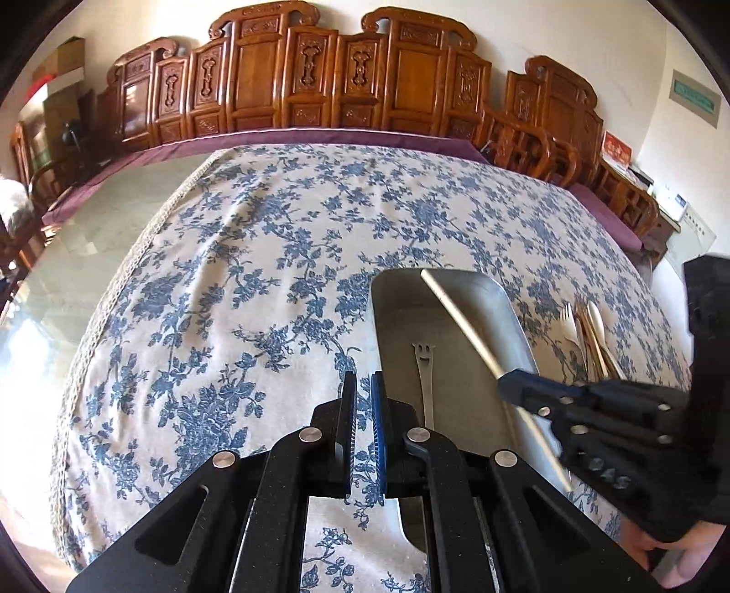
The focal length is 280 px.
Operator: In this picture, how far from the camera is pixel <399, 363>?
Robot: Around 23.3 cm.
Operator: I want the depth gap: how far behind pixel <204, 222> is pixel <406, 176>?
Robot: It's 13.4 cm deeper.
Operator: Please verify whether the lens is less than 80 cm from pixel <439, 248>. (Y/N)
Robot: Y
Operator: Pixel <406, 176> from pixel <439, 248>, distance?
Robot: Around 21.5 cm.
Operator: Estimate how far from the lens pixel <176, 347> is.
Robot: Somewhere near 21.6 cm.
